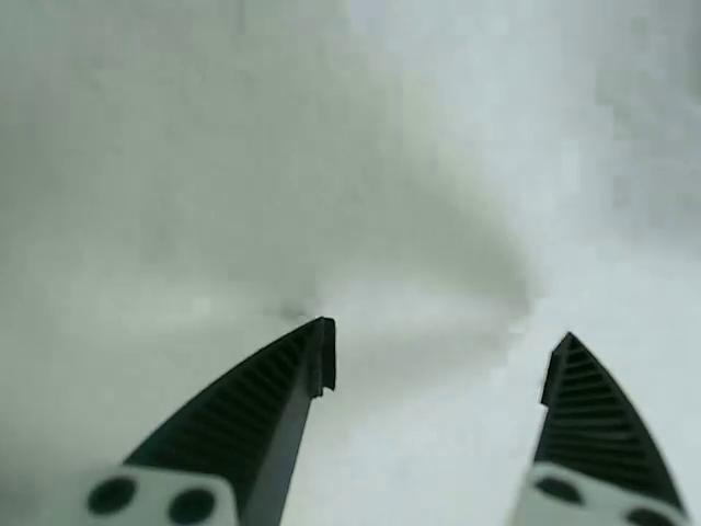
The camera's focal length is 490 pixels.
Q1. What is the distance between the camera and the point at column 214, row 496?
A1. 7.2 cm

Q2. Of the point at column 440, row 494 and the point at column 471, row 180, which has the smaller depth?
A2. The point at column 471, row 180

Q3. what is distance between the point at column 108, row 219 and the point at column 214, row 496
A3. 7.8 cm

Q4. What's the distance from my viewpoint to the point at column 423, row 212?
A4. 12.1 cm

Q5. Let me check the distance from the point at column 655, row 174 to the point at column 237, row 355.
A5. 11.5 cm

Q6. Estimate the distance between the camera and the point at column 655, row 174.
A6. 11.7 cm

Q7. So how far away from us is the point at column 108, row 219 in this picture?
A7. 12.2 cm

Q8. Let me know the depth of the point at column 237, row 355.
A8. 13.5 cm

